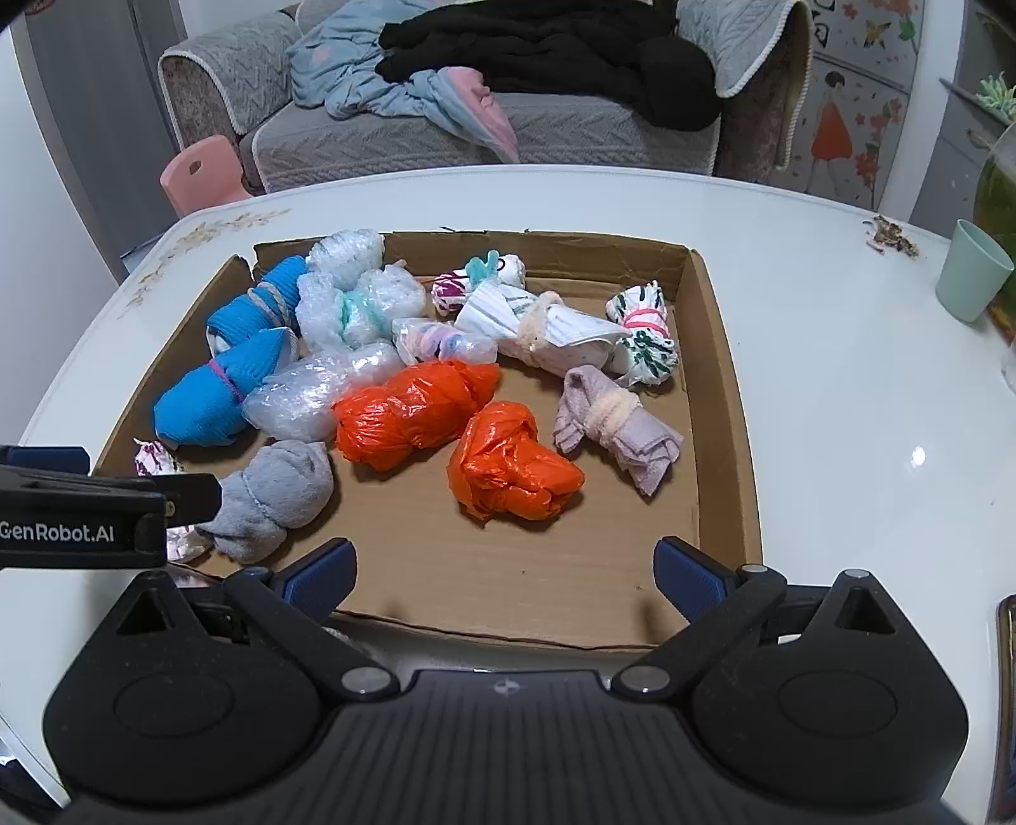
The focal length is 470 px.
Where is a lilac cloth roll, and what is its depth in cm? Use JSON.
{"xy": [616, 426], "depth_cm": 20.3}
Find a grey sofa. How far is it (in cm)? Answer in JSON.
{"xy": [445, 140], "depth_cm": 91.6}
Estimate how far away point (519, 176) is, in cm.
41.4
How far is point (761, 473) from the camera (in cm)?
21.9
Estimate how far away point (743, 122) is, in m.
0.82
